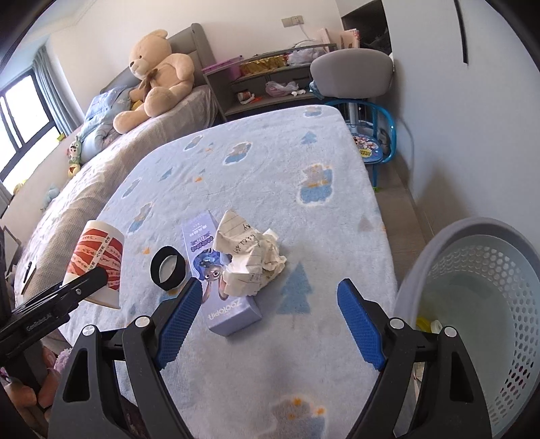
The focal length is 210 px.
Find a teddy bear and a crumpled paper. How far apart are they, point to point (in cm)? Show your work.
Teddy bear: at (158, 70), depth ≈ 106.9 cm
Crumpled paper: at (251, 254), depth ≈ 17.1 cm
Offset in the image plane ≈ 146.9 cm
Depth offset = 106.9 - 17.1 = 89.8 cm
Total distance = √(offset in the image plane² + depth offset²) = √(146.9² + 89.8²) = 172.2 cm
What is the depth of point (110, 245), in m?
0.160
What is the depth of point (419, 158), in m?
0.609
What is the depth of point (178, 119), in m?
1.012
